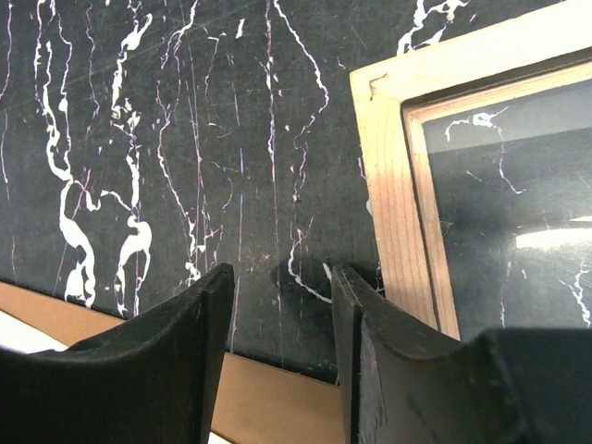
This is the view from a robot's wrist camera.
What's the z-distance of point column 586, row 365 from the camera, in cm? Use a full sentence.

Seen from the camera, point column 586, row 365 lies at a depth of 3.2 centimetres.

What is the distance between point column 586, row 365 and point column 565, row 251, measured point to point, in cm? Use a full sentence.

Taking depth into account, point column 586, row 365 and point column 565, row 251 are 11.1 centimetres apart.

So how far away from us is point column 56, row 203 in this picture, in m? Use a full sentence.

The distance from the camera to point column 56, row 203 is 0.220 metres.

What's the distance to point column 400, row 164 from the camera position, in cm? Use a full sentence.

The depth of point column 400, row 164 is 13.3 centimetres.

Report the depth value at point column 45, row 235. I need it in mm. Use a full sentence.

The distance between the lens and point column 45, row 235 is 223 millimetres.

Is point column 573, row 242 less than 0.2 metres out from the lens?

Yes

